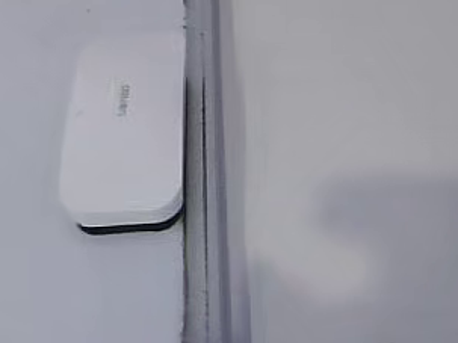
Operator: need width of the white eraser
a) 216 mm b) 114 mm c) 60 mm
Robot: c
